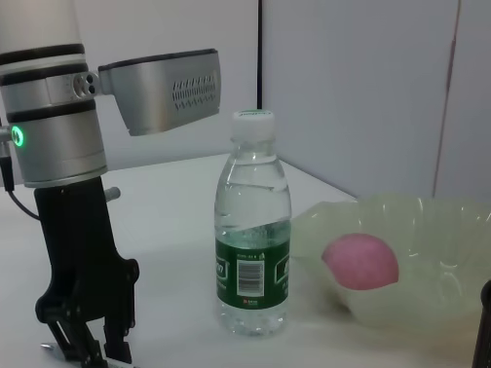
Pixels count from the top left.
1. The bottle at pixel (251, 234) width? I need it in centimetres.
5.8
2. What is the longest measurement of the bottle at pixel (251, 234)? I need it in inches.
7.2
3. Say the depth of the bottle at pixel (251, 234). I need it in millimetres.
446
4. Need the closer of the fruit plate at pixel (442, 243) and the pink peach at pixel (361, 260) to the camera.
pink peach
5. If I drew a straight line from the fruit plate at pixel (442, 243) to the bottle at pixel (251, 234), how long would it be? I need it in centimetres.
24.1
